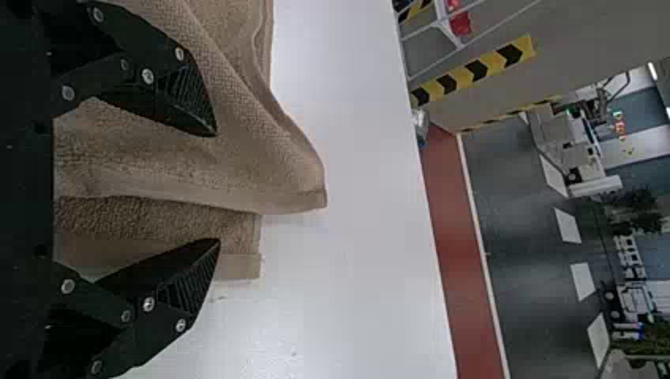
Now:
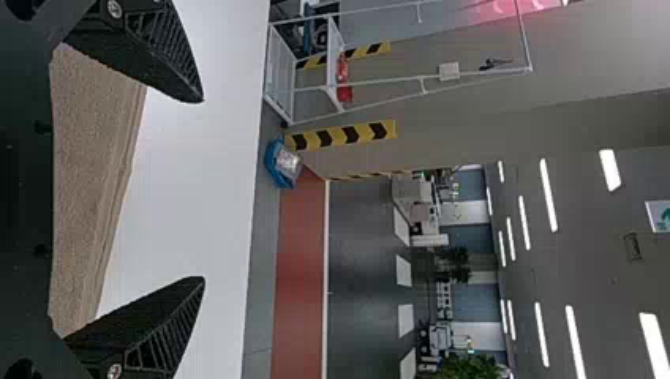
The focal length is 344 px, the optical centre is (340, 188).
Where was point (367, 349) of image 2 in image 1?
[543, 314]
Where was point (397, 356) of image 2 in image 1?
[581, 322]
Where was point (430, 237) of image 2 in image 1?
[594, 183]
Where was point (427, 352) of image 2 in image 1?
[621, 318]
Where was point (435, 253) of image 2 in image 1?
[603, 202]
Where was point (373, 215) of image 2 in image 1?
[516, 168]
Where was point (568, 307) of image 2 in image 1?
out of view
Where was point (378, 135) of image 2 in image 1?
[511, 59]
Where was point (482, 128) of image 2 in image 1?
out of view
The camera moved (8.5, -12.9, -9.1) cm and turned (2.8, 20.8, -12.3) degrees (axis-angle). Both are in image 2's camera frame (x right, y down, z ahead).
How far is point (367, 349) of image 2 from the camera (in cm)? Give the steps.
In image 1: (543, 314)
Lens distortion: small
With the camera's turn undone = (543, 314) rotated by (-2.8, -20.8, 12.3) degrees = (374, 342)
Shift in x = 374 − 367 = 7 px, too small to triangulate
Estimated depth ≈ 408.5 cm
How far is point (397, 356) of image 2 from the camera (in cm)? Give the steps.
In image 1: (581, 322)
Lens distortion: small
With the camera's turn undone = (581, 322) rotated by (-2.8, -20.8, 12.3) degrees = (401, 351)
Shift in y = 351 − 356 = -5 px, too small to triangulate
Estimated depth ≈ 573.4 cm
